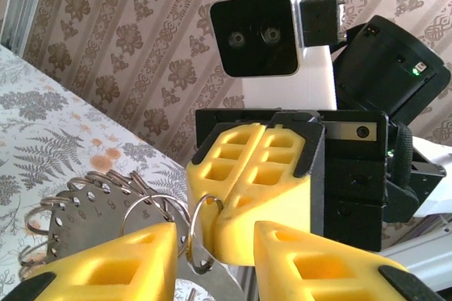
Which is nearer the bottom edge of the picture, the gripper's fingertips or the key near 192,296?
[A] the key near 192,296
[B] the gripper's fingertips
A
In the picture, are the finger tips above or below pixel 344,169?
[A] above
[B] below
B
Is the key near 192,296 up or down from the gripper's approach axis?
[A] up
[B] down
B
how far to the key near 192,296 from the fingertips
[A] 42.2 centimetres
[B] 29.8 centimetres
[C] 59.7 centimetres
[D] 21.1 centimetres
A
